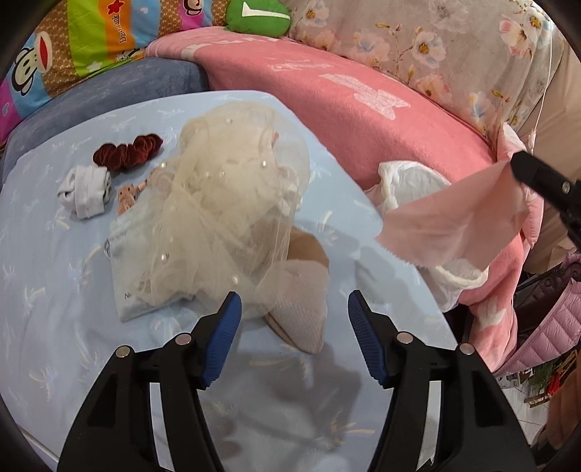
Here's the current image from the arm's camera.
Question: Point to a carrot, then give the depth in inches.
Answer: Carrot not found

Question: What is the depth value of the spot at pixel column 247, row 127 in inches? Leave out the unit.
Answer: 6.3

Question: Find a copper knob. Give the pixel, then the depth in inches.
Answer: No copper knob in this image

Question: Estimate the camera's range to the spot at pixel column 433, row 341. Report lengths in inches. Leave out the unit.
Answer: 7.2

